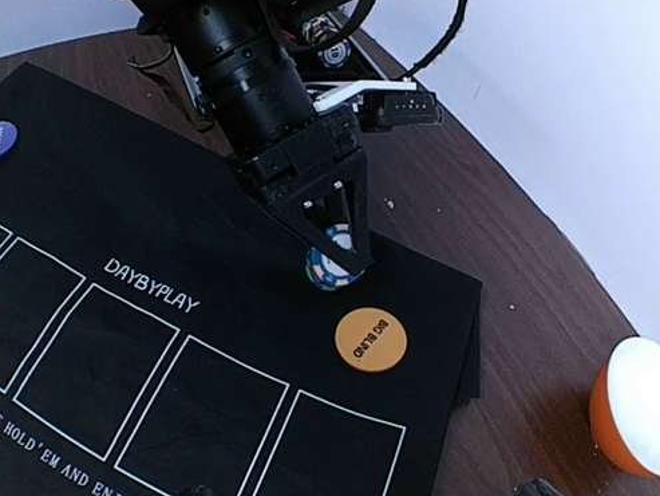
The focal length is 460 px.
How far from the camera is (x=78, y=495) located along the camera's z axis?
0.655 feet

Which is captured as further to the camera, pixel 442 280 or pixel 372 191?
pixel 372 191

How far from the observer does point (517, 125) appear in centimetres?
46.1

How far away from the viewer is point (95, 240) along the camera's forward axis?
0.977ft

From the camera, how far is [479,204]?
1.416 ft

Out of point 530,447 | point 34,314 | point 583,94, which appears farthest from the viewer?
point 583,94

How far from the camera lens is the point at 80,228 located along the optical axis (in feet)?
0.99

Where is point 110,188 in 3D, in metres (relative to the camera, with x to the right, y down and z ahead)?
(-0.172, -0.048, 0.327)

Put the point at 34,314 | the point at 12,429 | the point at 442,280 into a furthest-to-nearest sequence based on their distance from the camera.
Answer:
the point at 442,280 → the point at 34,314 → the point at 12,429

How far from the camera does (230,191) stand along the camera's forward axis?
35.5 centimetres

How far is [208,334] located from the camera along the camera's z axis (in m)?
0.28

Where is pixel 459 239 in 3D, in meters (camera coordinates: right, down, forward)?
(0.115, -0.008, 0.394)

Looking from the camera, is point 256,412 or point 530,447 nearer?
point 256,412

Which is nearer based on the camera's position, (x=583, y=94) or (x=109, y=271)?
(x=109, y=271)

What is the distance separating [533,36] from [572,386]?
1.137 feet

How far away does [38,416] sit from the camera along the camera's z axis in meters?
0.22

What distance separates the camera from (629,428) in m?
0.30

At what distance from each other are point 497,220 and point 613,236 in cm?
12.5

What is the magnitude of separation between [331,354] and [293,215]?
0.10 m

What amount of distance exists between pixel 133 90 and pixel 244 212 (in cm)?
19.8

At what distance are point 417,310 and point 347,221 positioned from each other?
93mm

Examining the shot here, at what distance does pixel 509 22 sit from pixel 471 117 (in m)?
0.13

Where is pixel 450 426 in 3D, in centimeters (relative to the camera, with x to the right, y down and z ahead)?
(8.1, 12.1, 28.4)
